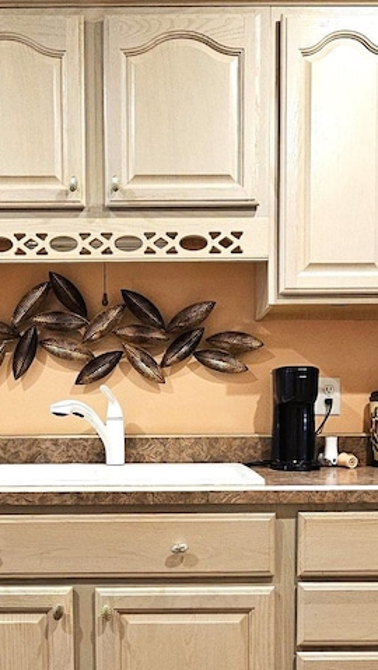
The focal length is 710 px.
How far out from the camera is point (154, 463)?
223 centimetres

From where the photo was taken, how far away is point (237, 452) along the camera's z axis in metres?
2.24

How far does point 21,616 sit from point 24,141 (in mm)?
1244

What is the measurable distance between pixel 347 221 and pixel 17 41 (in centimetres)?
100

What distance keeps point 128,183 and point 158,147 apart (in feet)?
0.41

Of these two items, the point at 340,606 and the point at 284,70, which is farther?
the point at 284,70

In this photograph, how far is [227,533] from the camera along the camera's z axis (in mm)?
1667

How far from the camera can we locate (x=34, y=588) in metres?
1.65

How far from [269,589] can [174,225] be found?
1.00 meters

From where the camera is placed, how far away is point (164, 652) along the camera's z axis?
164cm

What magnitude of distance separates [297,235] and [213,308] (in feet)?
1.34

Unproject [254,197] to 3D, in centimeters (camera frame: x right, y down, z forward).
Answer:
(17, -35, 202)

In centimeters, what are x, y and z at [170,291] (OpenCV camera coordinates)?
(-6, -12, 233)

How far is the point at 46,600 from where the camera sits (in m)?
1.64

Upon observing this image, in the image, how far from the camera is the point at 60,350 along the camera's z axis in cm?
228

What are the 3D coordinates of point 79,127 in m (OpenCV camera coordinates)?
(-0.30, -0.53, 2.02)

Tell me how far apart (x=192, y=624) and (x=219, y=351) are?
92 centimetres

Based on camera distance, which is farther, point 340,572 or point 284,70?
point 284,70

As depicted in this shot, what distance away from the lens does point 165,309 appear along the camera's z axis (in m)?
2.33

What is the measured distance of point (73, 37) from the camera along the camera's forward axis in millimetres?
2043

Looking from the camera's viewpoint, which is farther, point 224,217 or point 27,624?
point 224,217
